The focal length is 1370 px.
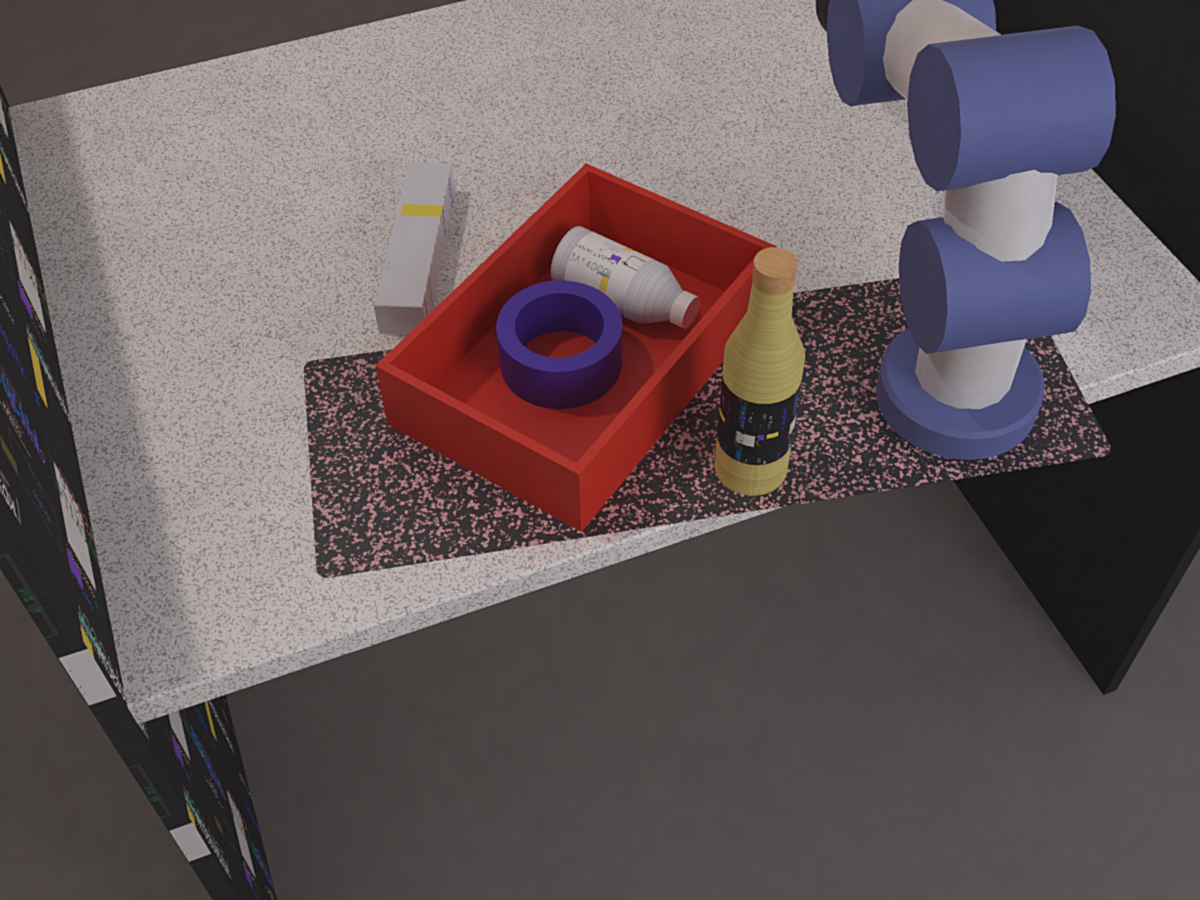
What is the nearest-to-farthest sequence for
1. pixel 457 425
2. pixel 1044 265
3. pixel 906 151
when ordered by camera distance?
1. pixel 1044 265
2. pixel 457 425
3. pixel 906 151

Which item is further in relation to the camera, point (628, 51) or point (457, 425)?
point (628, 51)

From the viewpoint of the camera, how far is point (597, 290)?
118.6 centimetres

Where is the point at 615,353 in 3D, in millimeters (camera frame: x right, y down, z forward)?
(13, -81, 1154)

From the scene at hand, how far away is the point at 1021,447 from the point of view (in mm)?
1137

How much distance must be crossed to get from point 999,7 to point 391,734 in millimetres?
1142

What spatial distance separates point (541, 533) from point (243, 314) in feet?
1.22

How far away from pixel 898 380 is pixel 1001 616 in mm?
820

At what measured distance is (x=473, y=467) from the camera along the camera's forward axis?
112.2 centimetres

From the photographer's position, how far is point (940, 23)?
105.2 centimetres

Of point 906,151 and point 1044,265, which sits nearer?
point 1044,265

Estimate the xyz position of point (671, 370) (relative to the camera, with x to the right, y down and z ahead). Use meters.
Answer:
(0.058, -0.064, 1.100)

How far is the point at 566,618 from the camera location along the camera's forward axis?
185.6cm

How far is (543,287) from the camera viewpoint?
118.9cm

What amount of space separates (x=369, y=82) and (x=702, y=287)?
0.46m

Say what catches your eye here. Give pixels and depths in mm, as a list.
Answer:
- bottle [761,382]: 1002 mm
- box [415,247]: 1245 mm

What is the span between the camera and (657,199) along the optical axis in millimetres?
1223

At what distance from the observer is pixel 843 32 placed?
115.5 cm
